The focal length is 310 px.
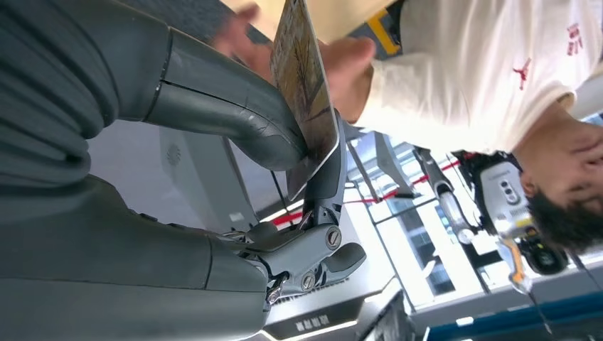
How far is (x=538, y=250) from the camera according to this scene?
1543mm

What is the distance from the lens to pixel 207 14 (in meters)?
1.306

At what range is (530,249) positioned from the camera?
1.561 m

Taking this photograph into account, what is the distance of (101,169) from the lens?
2.057m

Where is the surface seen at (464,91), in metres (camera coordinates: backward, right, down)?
(-0.565, 0.305, -0.154)

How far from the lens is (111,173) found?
215.4 centimetres

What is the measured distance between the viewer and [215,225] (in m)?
1.150

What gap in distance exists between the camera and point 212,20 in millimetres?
1351

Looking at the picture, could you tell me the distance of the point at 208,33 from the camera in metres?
1.407
